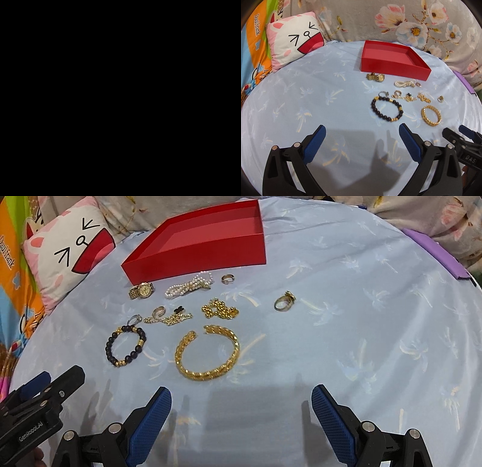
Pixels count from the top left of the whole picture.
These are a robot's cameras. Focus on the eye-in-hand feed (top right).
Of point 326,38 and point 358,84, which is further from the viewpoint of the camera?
point 326,38

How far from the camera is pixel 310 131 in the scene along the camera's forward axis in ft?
0.451

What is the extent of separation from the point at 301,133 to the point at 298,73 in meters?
0.234

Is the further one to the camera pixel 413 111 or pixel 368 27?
pixel 368 27

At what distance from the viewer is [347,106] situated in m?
0.183

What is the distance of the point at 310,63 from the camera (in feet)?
1.075

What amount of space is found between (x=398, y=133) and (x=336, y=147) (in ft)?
0.349

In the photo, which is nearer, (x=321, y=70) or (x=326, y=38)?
(x=321, y=70)

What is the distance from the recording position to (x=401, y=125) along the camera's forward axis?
10.2 centimetres

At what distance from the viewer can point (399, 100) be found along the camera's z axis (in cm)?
20.1

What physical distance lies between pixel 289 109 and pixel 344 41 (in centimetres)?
55.6

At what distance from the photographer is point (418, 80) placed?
273 millimetres

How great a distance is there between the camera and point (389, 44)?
0.399 m

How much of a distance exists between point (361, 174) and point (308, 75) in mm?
293

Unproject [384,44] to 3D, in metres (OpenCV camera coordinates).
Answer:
(0.117, -0.270, 0.407)

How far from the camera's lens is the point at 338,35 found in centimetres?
50.3

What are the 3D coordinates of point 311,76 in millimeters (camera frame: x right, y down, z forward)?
(-157, -67, 255)
